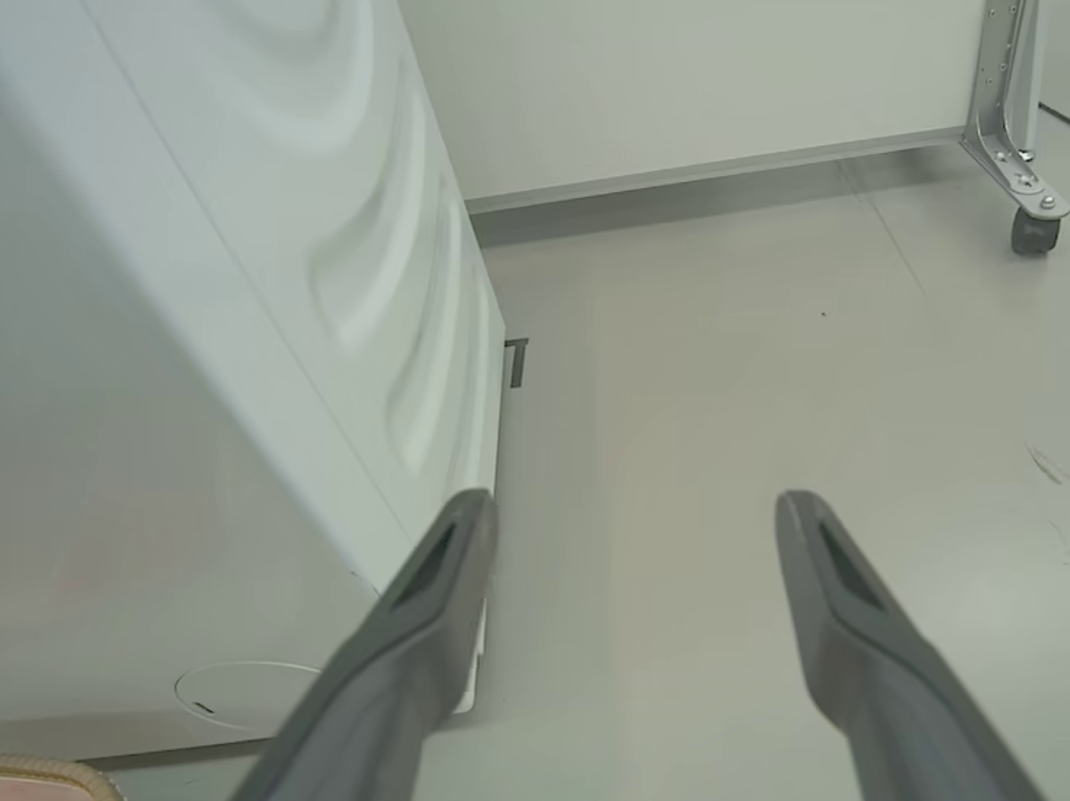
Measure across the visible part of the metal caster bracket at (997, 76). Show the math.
Real span ≈ 22.5 cm
Opposite edges: (985, 0), (1021, 213)
Apparent span = sqrt((1021 - 985)^2 + (213 - 0)^2) = 216 px
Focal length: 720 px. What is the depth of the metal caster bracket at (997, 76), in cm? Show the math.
Depth = focal length * real span / apparent span = 720 * 22.5 / 216 = 75.0 cm
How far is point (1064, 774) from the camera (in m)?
0.434
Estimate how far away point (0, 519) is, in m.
0.308
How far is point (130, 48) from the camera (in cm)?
23.7
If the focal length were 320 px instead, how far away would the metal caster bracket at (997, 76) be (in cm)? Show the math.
Depth = focal length * real span / apparent span = 320 * 22.5 / 216 = 33.3 cm
